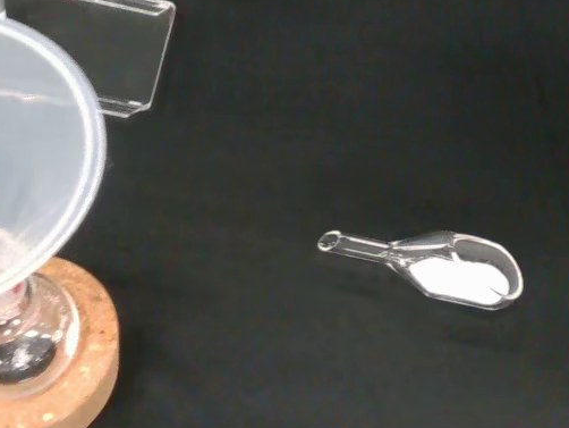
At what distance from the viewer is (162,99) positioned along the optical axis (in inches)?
15.83

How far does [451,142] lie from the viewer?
1.397 feet

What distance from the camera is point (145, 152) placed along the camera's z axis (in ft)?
1.24

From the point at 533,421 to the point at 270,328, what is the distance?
0.431 feet

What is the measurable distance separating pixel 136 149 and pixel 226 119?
0.06 metres

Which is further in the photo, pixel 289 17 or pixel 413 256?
pixel 289 17

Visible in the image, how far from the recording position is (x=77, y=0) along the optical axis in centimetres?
43.6

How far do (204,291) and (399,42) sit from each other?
23.8 cm

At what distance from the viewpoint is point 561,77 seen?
19.06 inches

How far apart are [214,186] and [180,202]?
2.1 cm

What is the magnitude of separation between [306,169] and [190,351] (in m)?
0.13

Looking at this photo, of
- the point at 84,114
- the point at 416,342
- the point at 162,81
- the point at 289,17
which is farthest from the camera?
the point at 289,17

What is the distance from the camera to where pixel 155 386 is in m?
0.30

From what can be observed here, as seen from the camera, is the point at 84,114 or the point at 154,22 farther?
the point at 154,22

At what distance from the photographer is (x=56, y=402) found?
263 mm

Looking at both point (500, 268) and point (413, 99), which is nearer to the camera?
point (500, 268)

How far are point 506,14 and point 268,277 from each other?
0.993ft

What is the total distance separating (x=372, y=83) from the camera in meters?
0.44

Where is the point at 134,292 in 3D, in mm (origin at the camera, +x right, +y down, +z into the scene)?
(-71, 37, 328)

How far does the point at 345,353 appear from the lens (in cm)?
33.0

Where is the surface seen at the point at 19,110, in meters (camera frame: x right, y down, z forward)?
(-0.073, -0.029, 0.194)

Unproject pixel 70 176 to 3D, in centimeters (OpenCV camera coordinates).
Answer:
(-5.4, -1.0, 17.8)

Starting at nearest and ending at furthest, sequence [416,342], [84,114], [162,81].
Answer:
[84,114], [416,342], [162,81]
